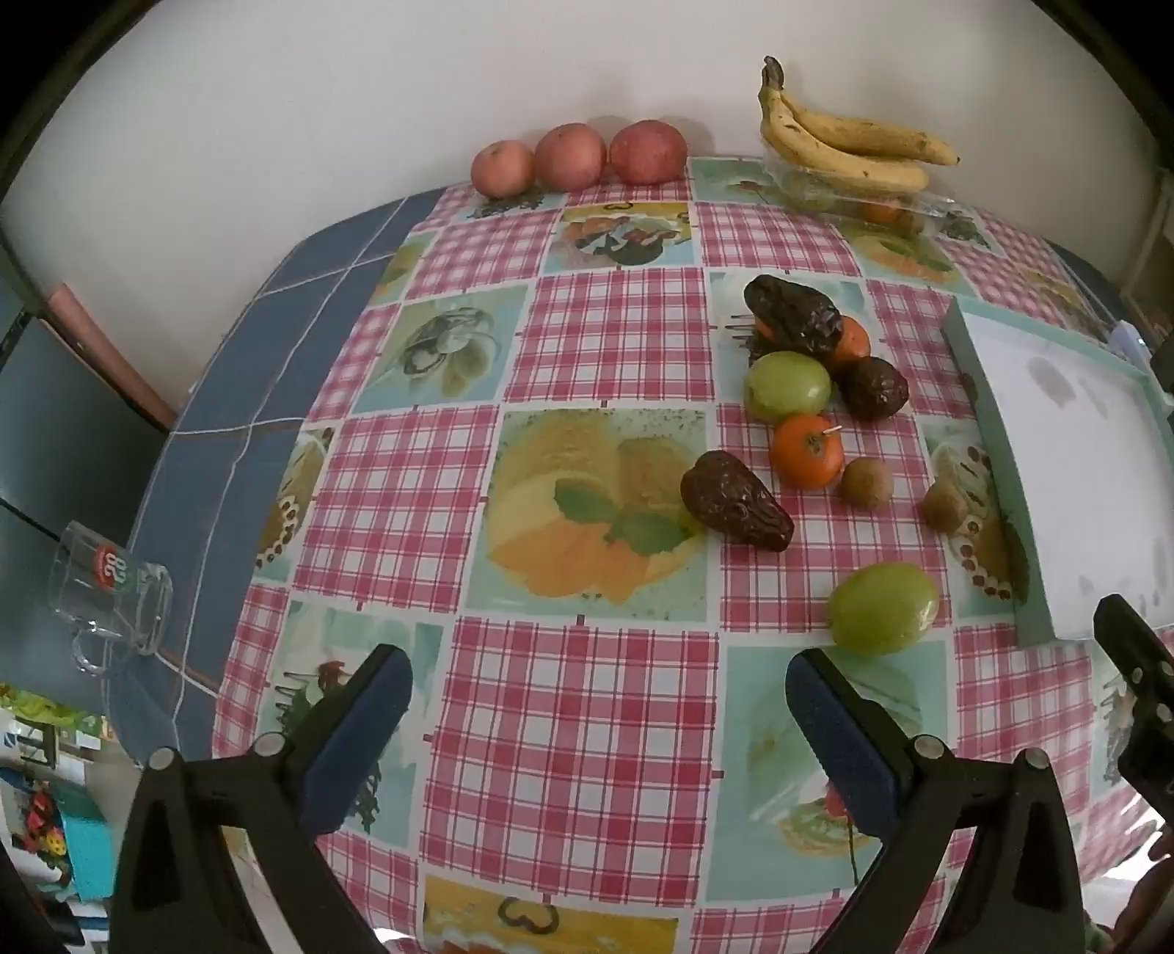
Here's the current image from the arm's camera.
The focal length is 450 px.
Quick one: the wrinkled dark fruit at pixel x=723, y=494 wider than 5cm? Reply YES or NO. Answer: NO
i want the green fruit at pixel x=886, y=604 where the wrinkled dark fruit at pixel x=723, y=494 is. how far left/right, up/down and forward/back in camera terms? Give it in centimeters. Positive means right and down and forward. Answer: [-6.0, -4.3, 3.5]
